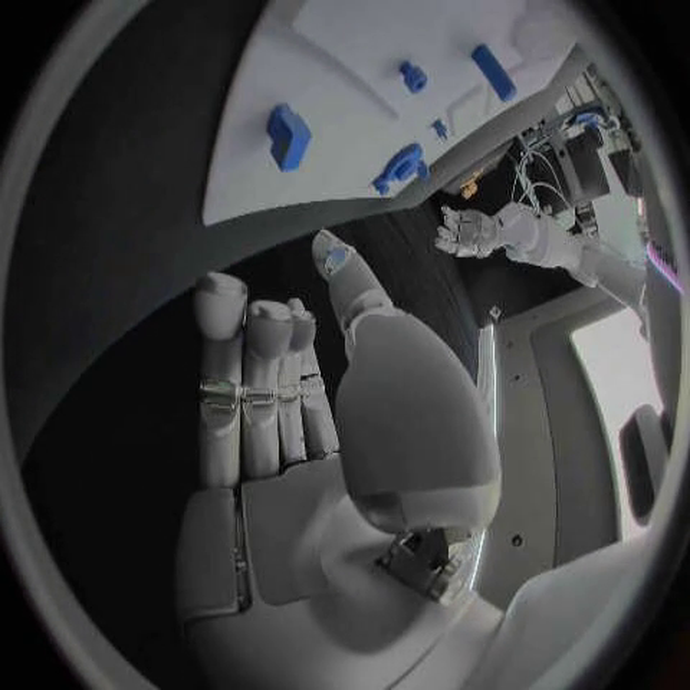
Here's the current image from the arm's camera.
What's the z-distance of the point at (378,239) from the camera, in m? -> 1.116 m
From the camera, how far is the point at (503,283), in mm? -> 2076 mm
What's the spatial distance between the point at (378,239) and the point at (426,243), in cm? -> 79.9 cm
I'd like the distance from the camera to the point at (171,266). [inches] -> 5.0 in
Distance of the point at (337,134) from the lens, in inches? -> 4.6 in
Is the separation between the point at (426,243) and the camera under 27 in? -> Nope
